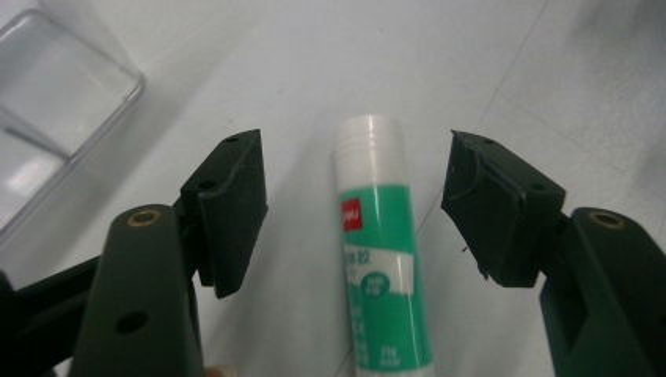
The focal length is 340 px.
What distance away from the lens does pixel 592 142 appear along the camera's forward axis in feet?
0.51

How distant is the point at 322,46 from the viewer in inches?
5.88

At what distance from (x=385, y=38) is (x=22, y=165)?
15.3cm

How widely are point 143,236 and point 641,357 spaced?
86mm

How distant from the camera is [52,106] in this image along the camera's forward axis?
130 mm

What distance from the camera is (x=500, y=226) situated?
8.3 cm

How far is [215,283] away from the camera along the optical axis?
0.09m

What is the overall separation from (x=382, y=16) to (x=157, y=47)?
0.325 feet

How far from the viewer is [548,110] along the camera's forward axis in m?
0.16

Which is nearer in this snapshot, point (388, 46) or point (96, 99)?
point (96, 99)

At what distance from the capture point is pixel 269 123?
0.453 feet

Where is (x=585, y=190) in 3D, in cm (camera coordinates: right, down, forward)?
(11.2, 0.1, 15.0)

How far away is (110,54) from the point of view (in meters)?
0.14

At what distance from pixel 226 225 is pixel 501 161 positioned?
0.234ft

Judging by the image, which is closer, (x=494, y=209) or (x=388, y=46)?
(x=494, y=209)

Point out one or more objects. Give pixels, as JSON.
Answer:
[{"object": "clear box", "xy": [49, 118]}]

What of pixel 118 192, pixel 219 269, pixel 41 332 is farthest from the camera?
pixel 118 192

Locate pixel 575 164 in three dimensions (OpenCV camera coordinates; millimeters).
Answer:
(109, -11, 152)
